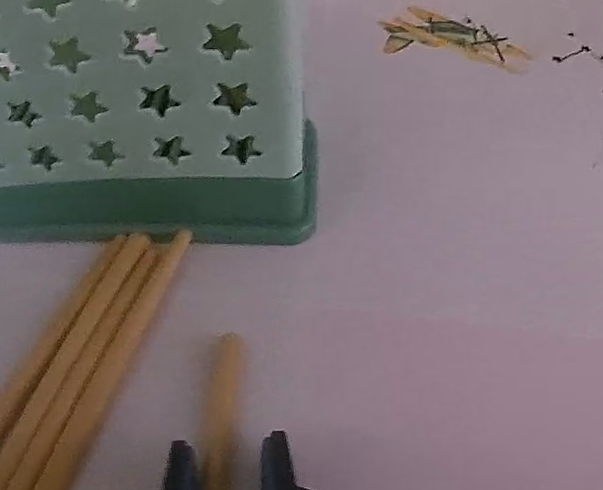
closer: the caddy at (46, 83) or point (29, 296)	the caddy at (46, 83)
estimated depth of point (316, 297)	15 centimeters
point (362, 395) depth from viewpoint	14 centimeters
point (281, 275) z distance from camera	16 centimeters
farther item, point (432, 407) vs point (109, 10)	point (432, 407)
